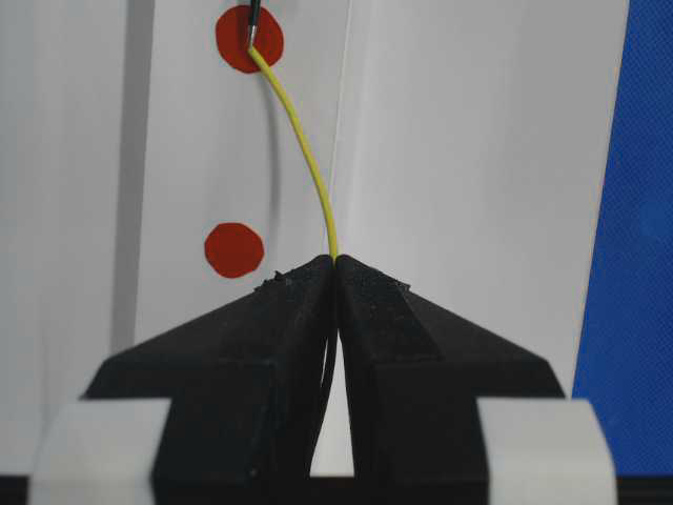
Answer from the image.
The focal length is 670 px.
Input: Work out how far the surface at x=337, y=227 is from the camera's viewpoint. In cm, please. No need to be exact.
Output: Somewhere near 20 centimeters.
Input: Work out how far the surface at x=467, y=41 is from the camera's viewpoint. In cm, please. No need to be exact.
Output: Somewhere near 19 centimeters.
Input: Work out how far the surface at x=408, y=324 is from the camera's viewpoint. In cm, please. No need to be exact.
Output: Somewhere near 10 centimeters.
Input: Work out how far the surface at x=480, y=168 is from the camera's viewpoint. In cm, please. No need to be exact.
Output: Somewhere near 20 centimeters.
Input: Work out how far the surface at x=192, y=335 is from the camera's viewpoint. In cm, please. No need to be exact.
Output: Somewhere near 9 centimeters.
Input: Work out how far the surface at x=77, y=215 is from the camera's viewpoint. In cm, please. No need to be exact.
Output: Somewhere near 20 centimeters.
